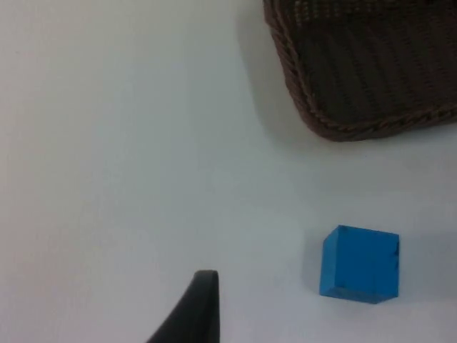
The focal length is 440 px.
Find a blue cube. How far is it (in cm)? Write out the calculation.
Location: (360, 257)
Opposite edges: (322, 261), (398, 267)
Apparent span = √((398 − 322)² + (267 − 261)²) = 76 px
True span ≈ 6.1 cm
Depth = focal length × true span / apparent span = 440 × 6.1 / 76 = 35.3 cm
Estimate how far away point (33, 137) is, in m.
0.421
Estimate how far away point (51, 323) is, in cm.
35.4
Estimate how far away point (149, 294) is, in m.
0.367
